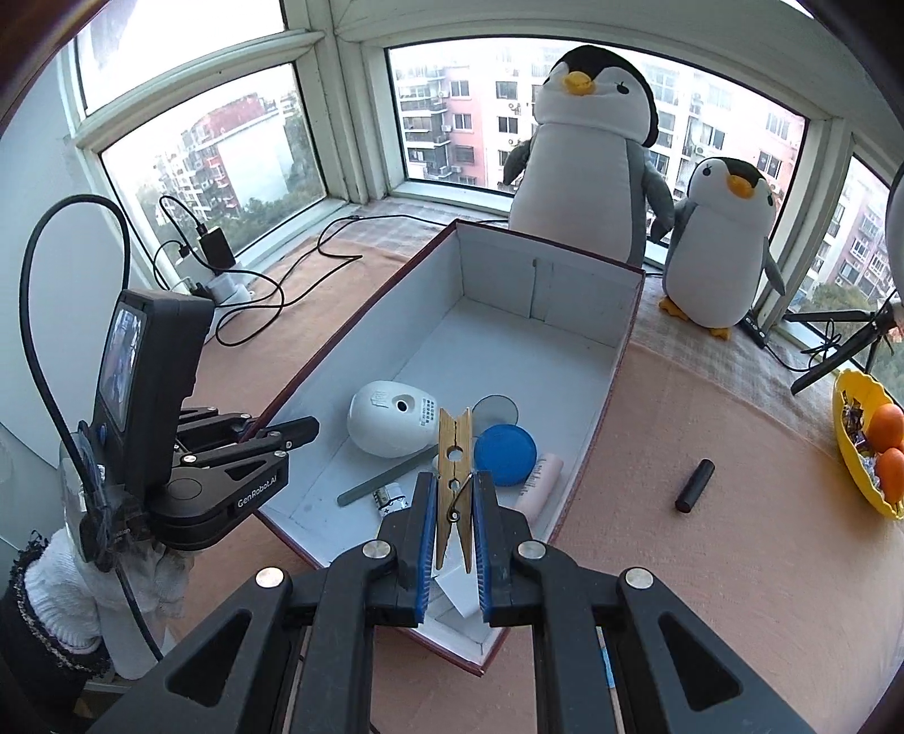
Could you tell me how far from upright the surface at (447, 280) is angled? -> Approximately 1 degree.
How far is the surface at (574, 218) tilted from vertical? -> Approximately 14 degrees.
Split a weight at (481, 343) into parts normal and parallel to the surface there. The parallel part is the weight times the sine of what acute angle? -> Approximately 1 degree.
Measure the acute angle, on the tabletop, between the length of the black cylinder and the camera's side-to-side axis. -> Approximately 40 degrees.
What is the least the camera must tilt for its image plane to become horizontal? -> Approximately 39 degrees.
